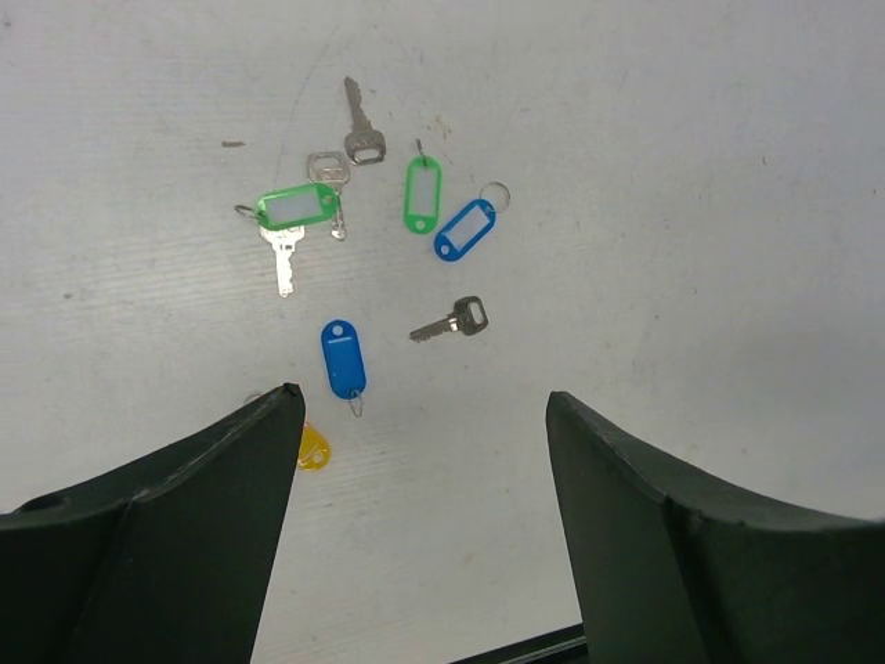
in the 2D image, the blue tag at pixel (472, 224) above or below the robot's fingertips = Above.
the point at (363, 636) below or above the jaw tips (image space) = Below.
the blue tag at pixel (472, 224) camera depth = 35.0 cm.
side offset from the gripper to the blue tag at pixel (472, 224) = Right 2.3 cm.
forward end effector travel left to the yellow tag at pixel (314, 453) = 7.2 cm.
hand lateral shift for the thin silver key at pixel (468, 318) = Right 2.1 cm.
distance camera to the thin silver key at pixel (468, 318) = 35.3 cm.
